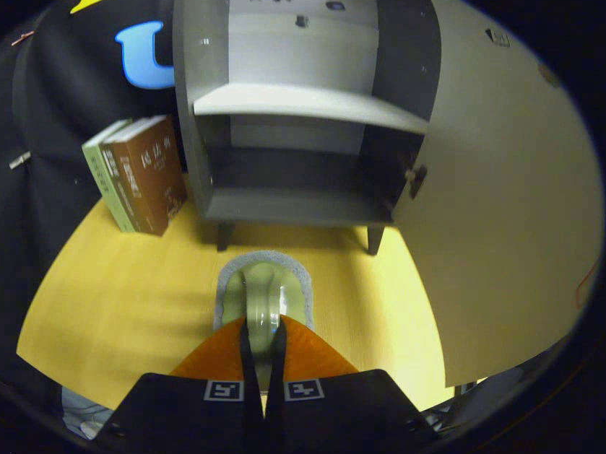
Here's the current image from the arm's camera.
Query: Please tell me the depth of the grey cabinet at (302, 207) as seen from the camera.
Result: approx. 16.0 inches
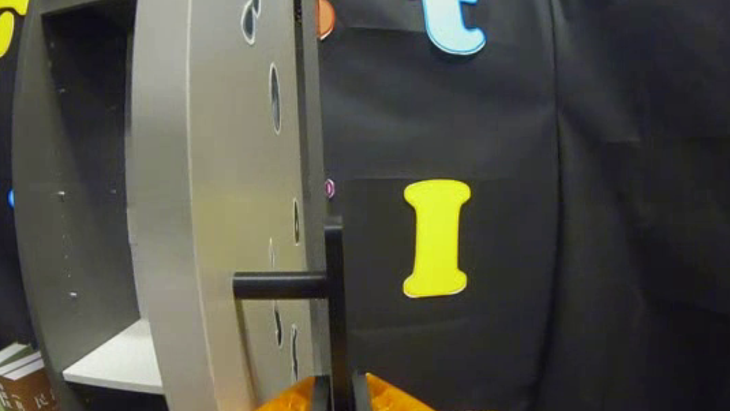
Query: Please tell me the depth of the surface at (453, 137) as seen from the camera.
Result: approx. 34.3 inches
